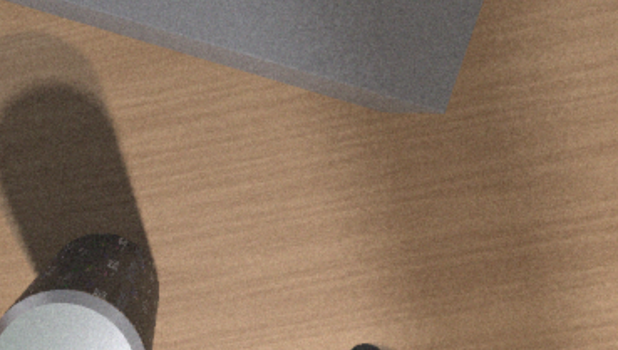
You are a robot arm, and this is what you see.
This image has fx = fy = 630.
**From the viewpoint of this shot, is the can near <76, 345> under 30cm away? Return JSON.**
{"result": true}

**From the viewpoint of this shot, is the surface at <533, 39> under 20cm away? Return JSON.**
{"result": false}

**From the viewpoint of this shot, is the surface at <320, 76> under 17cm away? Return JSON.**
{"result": false}

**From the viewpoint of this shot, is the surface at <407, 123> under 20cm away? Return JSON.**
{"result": false}

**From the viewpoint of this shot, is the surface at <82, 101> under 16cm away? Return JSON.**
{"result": false}

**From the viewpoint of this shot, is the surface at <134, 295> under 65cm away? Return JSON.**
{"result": true}

